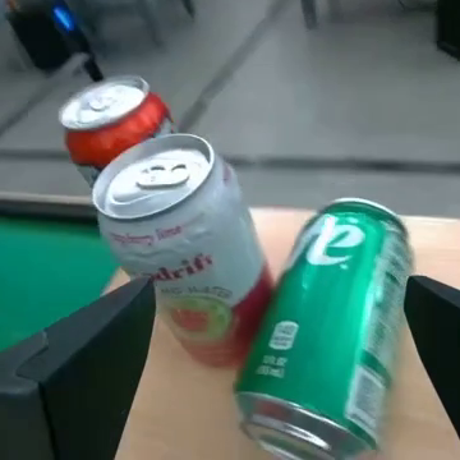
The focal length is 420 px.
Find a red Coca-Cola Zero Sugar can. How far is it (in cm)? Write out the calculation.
Location: (115, 114)
Edges: (69, 149), (152, 93)
Apparent size = √((152 - 69)² + (149 - 93)²) = 100 px
Actual size ≈ 5.6 cm
Distance from the camera = focal length · actual size / apparent size = 420 · 5.6 / 100 = 23.5 cm
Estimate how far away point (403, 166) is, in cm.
157.9
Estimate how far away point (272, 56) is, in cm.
249.5
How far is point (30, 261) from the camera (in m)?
0.423
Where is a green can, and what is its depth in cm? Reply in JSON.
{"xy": [313, 382], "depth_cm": 15.0}
